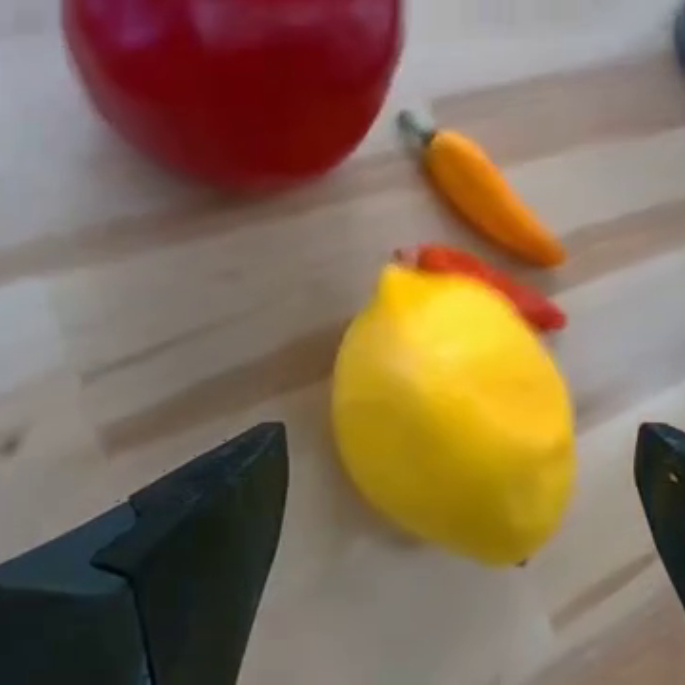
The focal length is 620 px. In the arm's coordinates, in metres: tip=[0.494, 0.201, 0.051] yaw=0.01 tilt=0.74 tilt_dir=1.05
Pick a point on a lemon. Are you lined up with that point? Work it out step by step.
Lemon: pixel (451, 421)
Spot straight below the gripper: (440, 461)
Error right in the picture: about 0.001 m
Error up in the picture: about 0.007 m
Picture right, in the arm's axes = (cos(yaw), sin(yaw)) = (cos(0.01), sin(0.01)) = (1.000, 0.010)
Picture up, in the arm's axes = (-sin(yaw), cos(yaw)) = (-0.010, 1.000)
Move = error right * picture right + error up * picture up = 0.001 * (1.000, 0.010) + 0.007 * (-0.010, 1.000) = (0.001, 0.007) m
Target = tip + move = (0.494, 0.201) + (0.001, 0.007) = (0.495, 0.208) m
Length of the move = sqrt(0.001^2 + 0.007^2) = 0.007 m
Lined up (within 0.02 m)? 0.007 < 0.02, so yes
